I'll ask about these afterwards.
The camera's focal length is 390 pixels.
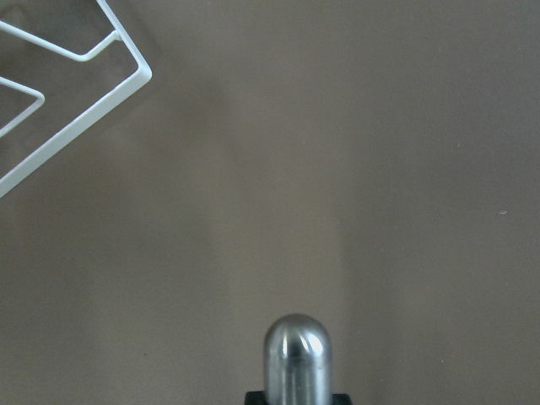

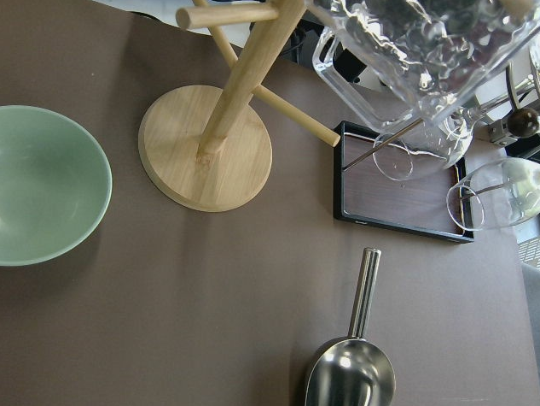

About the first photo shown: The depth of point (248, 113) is 22.2 cm.
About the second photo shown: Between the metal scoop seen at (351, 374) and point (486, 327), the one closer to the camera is the metal scoop seen at (351, 374).
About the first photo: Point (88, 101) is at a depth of 23.5 cm.
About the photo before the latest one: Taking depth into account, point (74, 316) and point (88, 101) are 13.1 cm apart.
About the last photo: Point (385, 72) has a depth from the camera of 20.0 cm.
